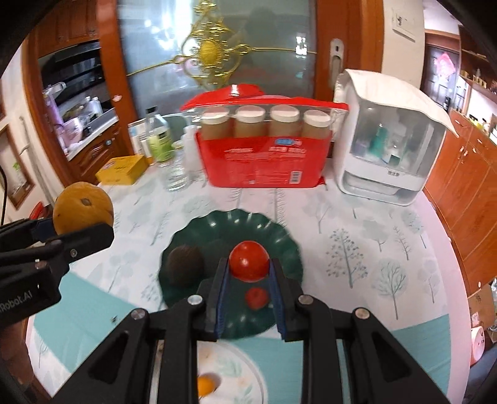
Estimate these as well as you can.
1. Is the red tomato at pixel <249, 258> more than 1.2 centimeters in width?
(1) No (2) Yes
2
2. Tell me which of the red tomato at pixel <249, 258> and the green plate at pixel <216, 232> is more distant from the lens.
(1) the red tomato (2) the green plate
2
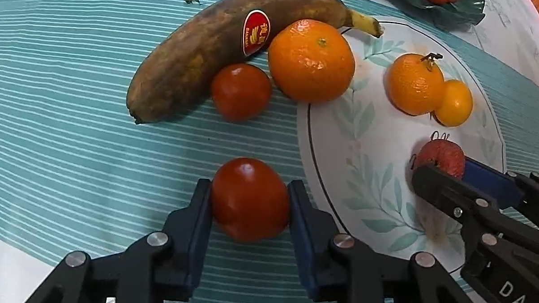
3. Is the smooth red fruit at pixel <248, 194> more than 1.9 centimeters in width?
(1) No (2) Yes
2
